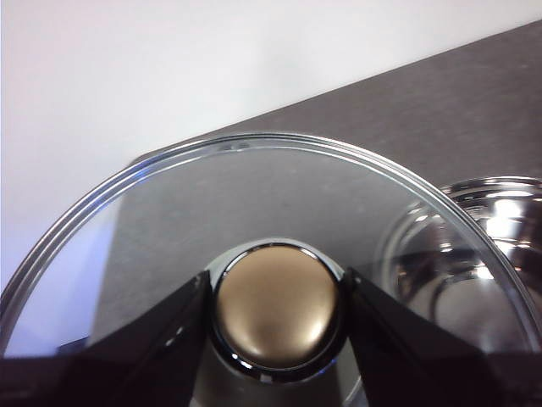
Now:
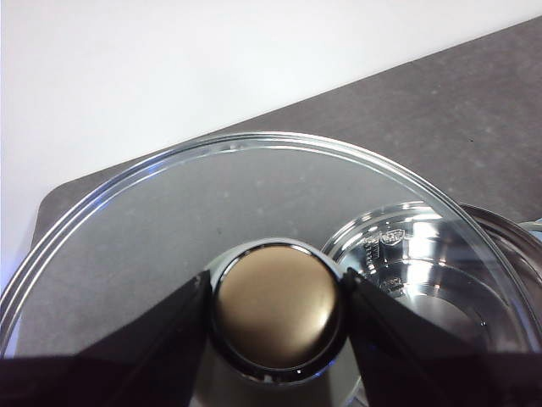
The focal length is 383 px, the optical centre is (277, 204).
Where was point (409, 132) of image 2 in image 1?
[493, 109]
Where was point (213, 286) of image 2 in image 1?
on the gripper
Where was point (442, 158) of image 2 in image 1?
[529, 136]
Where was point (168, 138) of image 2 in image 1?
[243, 110]
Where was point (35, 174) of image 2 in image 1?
[124, 140]
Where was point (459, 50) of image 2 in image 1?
out of view
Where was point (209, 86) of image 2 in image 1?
[285, 58]
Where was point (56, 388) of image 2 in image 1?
on the gripper
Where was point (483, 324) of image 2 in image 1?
out of view
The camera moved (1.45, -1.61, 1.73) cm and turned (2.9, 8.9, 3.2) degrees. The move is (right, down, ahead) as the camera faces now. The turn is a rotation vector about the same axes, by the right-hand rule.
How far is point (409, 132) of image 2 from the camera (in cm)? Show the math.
Match in image 1: (493, 109)
Lens distortion: small
Corrected for the turn = (493, 109) rotated by (-2.9, -8.9, -3.2) degrees = (414, 126)
Shift in y = 126 - 132 = -6 px, too small to triangulate
Estimated depth ~ 72.8 cm
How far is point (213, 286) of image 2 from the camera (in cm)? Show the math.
Match in image 1: it moves with the camera, so can't triangulate
Estimated depth ~ 11.7 cm
